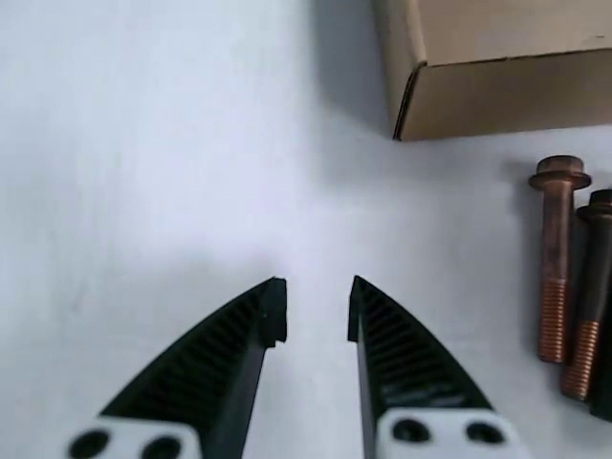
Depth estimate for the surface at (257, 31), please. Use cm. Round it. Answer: Approx. 21 centimetres.
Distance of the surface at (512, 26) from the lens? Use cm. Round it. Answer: Approx. 20 centimetres.
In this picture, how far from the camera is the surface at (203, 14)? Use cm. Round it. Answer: Approx. 21 centimetres.
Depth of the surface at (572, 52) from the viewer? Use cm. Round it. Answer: Approx. 13 centimetres.
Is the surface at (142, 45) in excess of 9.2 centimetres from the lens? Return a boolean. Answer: True
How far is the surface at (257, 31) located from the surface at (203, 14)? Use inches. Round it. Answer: Approx. 1 inch.
